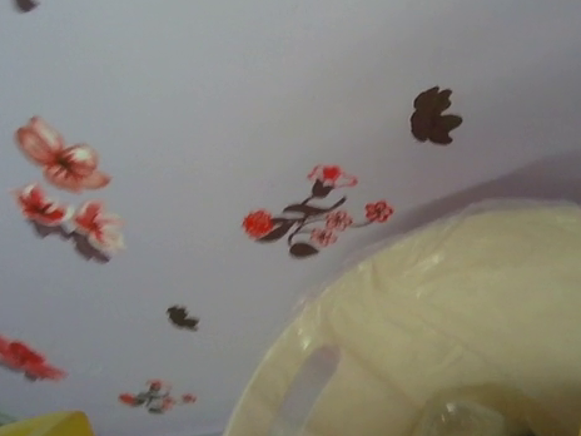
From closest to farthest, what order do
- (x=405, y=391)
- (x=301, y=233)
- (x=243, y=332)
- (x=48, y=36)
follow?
(x=48, y=36) → (x=405, y=391) → (x=301, y=233) → (x=243, y=332)

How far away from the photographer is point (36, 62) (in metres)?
0.330

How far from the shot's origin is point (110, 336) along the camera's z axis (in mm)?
556

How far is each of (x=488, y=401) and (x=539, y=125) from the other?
0.209m

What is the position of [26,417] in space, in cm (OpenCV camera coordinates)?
(-40.4, 30.7, 76.1)

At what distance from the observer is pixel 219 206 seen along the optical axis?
39.1 cm

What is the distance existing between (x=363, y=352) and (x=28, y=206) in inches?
12.15

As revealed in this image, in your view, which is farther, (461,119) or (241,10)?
(461,119)

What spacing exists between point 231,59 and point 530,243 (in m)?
0.207

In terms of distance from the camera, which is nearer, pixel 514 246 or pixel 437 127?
pixel 514 246

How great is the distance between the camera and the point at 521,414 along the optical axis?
362 mm

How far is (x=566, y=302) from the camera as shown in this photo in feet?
0.909

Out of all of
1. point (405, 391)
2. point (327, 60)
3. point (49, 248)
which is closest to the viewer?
point (327, 60)

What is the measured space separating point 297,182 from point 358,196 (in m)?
0.046

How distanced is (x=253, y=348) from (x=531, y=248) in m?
0.340

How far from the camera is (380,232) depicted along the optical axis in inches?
15.00

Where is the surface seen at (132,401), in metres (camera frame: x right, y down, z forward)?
(-0.214, 0.249, 0.666)

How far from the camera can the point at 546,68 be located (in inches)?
10.71

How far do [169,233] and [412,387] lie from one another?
23.4 cm

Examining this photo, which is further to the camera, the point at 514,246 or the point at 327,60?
the point at 327,60

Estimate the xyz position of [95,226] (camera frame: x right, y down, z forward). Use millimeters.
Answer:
(-167, 7, 432)

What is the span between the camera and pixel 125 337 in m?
0.551

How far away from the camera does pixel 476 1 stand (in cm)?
25.6
